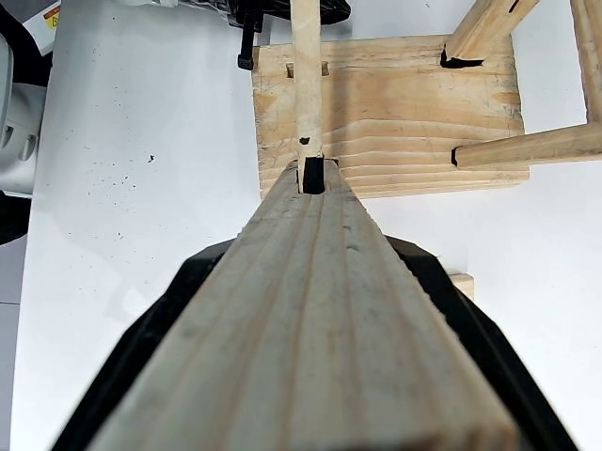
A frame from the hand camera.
<question>please estimate depth for the white table at [133, 141]
(Unit: cm)</question>
<answer>approx. 27.5 cm</answer>
<question>Is the distance from the camera to the seat board at [404, 104] greater than the distance to the wooden leg at [320, 377]?</question>
<answer>yes</answer>
<question>I need to know if the spot at [16, 162] is closer than 10 cm to the camera.</question>
<answer>no</answer>
<question>Give me the direct distance from the white table at [133, 141] to the spot at [225, 127]. (Unit: cm)</question>
<answer>approx. 8.9 cm</answer>
<question>Which is closest to the camera between the spot at [225, 127] and the thin crossbar at [308, 94]?</question>
<answer>the thin crossbar at [308, 94]</answer>
<question>The seat board at [404, 104] from the wooden leg at [320, 377], distance (cm)?</question>
<answer>approx. 24.4 cm</answer>
